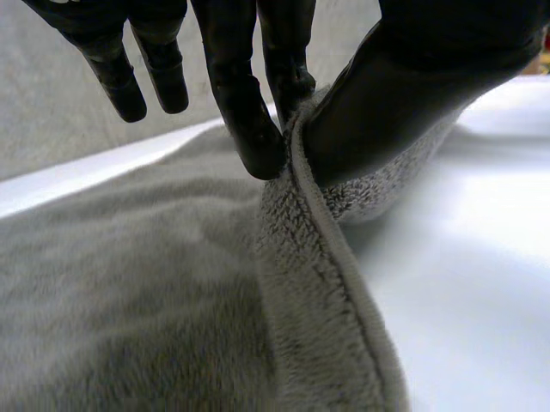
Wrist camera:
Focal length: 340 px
The surface at (35,72) is at a depth of 0.547 m.
Out of the surface at (156,109) and the surface at (64,122), the one further from the camera is the surface at (156,109).
The camera sees the surface at (45,187) at a depth of 0.491 m.
For the surface at (142,127) versus the surface at (320,68), the deeper object is the surface at (320,68).
